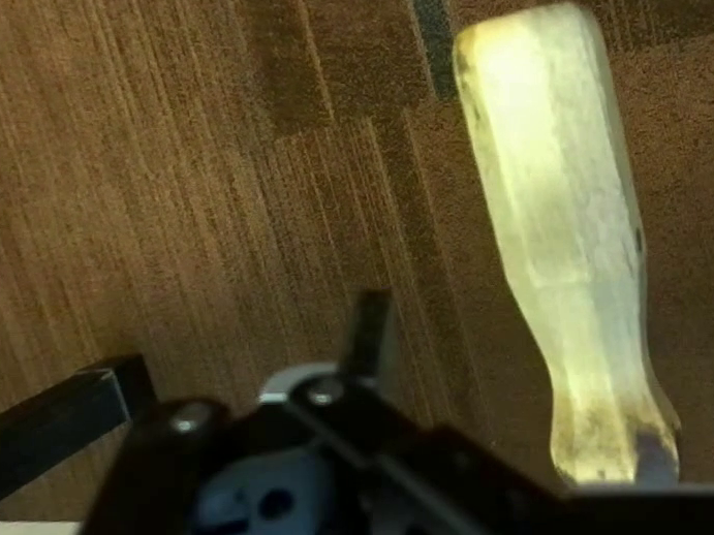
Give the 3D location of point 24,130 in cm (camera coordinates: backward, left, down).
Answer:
(-149.8, 61.5, -25.8)

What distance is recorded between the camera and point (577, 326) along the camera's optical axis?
18.2 cm

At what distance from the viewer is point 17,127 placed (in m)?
1.505

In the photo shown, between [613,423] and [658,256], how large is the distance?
88.0 centimetres

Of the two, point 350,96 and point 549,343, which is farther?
point 350,96

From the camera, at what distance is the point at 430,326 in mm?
1205

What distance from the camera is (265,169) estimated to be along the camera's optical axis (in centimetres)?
126.9

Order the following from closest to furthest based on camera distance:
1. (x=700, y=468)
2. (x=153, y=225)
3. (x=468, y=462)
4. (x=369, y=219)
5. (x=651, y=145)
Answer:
1. (x=468, y=462)
2. (x=651, y=145)
3. (x=700, y=468)
4. (x=369, y=219)
5. (x=153, y=225)

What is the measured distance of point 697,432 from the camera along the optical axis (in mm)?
1041

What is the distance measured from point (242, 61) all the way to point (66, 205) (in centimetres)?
50.7

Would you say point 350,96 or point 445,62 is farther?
point 350,96

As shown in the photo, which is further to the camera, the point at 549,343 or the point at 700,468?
the point at 700,468

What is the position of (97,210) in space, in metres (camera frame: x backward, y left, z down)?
(-1.477, 0.475, -0.109)

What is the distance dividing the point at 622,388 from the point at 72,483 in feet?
5.784

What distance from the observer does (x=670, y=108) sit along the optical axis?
928 millimetres

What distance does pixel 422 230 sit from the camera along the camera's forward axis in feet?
3.806

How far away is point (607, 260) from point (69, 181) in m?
1.447

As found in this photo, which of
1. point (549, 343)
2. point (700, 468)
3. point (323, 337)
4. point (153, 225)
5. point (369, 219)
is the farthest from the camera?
point (153, 225)

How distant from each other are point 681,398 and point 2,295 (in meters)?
1.353

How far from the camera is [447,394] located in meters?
1.229

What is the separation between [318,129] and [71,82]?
0.503m

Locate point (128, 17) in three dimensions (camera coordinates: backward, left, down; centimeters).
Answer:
(-130.1, 37.5, -41.8)

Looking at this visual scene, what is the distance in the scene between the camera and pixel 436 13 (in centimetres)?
104.2
